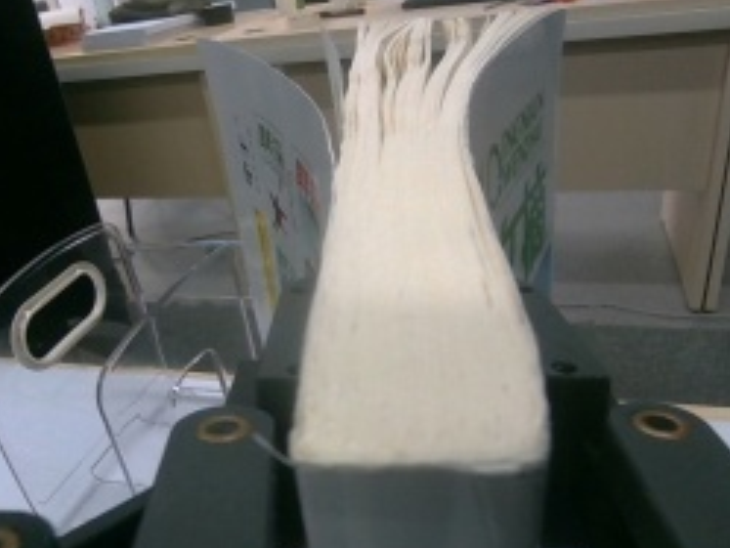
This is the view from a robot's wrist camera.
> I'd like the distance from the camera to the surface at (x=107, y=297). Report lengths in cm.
41.2 centimeters
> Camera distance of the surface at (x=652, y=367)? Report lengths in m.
1.427 meters
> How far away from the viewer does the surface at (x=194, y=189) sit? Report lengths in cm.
174.1 centimeters
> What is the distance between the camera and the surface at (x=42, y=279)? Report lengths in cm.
35.8 centimeters
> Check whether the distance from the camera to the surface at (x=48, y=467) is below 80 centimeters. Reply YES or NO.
YES
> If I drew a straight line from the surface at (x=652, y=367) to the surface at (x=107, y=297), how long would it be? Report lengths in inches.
51.6 inches
